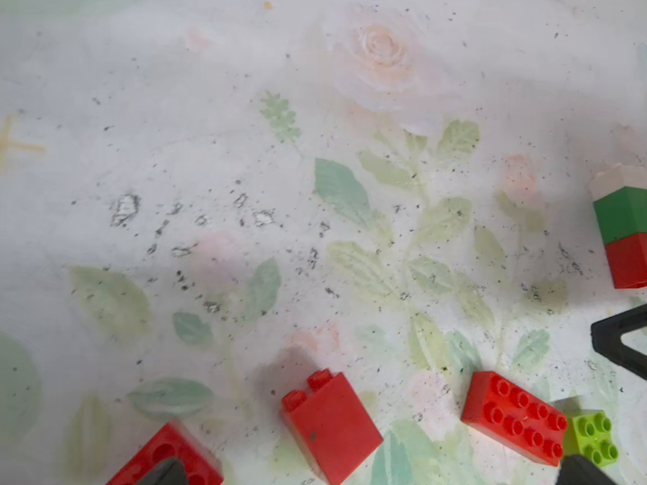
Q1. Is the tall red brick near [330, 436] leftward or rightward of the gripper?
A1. left

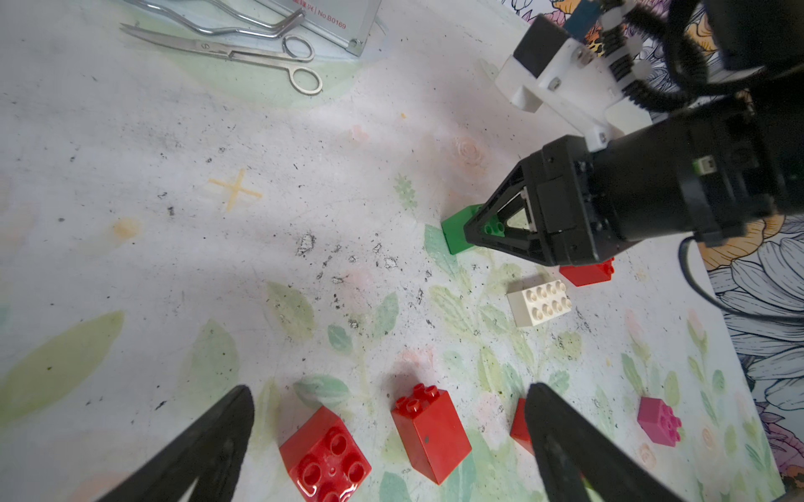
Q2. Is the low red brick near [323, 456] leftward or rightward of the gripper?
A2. left

